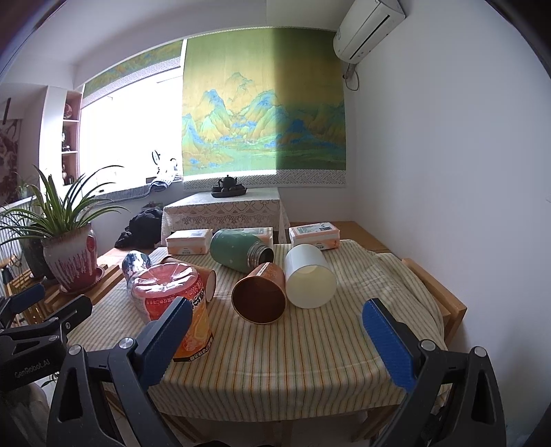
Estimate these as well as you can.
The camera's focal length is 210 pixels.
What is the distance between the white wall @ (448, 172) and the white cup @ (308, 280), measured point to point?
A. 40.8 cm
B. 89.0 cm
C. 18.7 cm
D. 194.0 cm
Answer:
B
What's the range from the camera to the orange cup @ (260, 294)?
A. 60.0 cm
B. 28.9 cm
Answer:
B
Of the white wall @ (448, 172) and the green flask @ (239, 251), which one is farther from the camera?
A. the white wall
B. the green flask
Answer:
A
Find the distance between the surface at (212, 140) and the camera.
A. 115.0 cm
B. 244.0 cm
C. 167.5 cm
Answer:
C
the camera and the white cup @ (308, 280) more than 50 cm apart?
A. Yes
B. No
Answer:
B
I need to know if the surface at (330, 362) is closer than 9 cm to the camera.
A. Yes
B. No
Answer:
B
